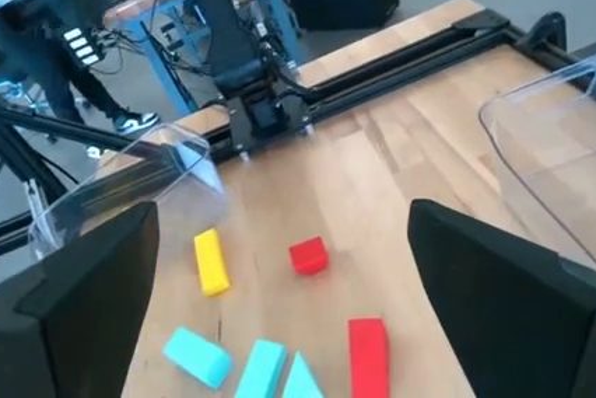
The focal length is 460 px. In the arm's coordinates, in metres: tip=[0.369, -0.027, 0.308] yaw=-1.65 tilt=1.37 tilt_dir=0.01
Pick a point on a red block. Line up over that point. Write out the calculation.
Red block: pixel (370, 348)
Going straight down, the gripper lands: below the image
Gap right in the image ≈ -0.028 m
Gap up in the image ≈ 0.148 m
Image right, in the arm's axes = (cos(yaw), sin(yaw)) = (cos(-1.65), sin(-1.65)) = (-0.079, -0.997)
Image up, in the arm's axes = (-sin(yaw), cos(yaw)) = (0.997, -0.079)
Move = gap right × image right + gap up × image up = -0.028 × (-0.079, -0.997) + 0.148 × (0.997, -0.079) = (0.150, 0.016) m
New position = tip + move = (0.369, -0.027) + (0.150, 0.016) = (0.519, -0.011) m
Distance to move = √(0.150² + 0.016²) = 0.151 m
Lined up already (within 0.02 m)? 0.151 ≥ 0.02, so no
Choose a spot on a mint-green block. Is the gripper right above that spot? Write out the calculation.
Mint-green block: pixel (199, 356)
Going straight down, the gripper lands: below the image
Gap right in the image ≈ -0.186 m
Gap up in the image ≈ 0.171 m
Image right, in the arm's axes = (cos(yaw), sin(yaw)) = (cos(-1.65), sin(-1.65)) = (-0.079, -0.997)
Image up, in the arm's axes = (-sin(yaw), cos(yaw)) = (0.997, -0.079)
Move = gap right × image right + gap up × image up = -0.186 × (-0.079, -0.997) + 0.171 × (0.997, -0.079) = (0.185, 0.172) m
New position = tip + move = (0.369, -0.027) + (0.185, 0.172) = (0.554, 0.145) m
Distance to move = √(0.185² + 0.172²) = 0.253 m
Lined up (within 0.02 m)? 0.253 ≥ 0.02, so no
